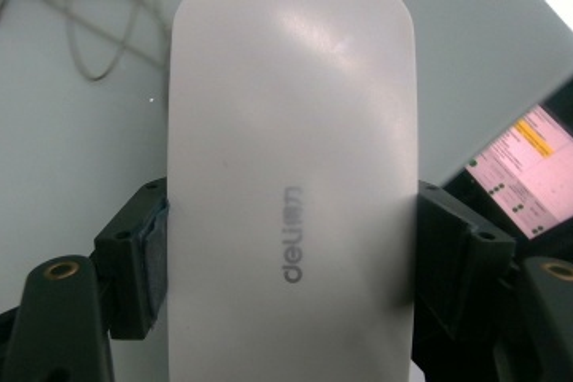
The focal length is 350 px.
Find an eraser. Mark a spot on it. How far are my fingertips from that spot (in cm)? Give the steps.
Where the fingertips would meet: pixel (286, 210), depth ≈ 11.2 cm
Eraser: pixel (292, 183), depth ≈ 8.8 cm
Ahead = object depth - fingertip depth = 8.8 - 11.2 = -2.4 cm
Right of the fingertips ≈ 0.0 cm
Down from the fingertips ≈ -0.8 cm
Distance = √(ahead² + right² + down²) = √((-2.4)² + 0.0² + (-0.8)²) = 2.5 cm
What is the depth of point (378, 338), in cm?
8.6
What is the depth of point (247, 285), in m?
0.09
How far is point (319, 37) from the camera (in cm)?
9.0
